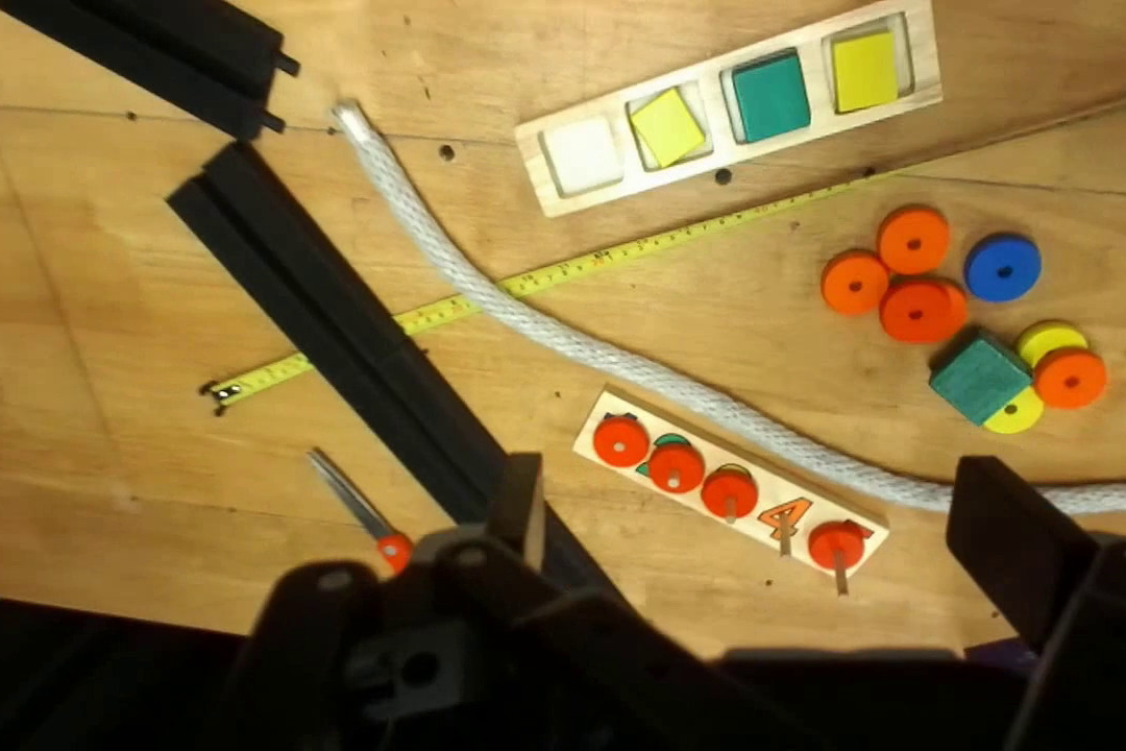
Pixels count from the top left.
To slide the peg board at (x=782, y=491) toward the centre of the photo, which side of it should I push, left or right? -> right
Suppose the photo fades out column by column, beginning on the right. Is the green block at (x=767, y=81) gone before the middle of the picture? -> yes
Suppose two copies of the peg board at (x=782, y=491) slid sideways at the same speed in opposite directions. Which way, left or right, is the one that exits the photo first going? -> right
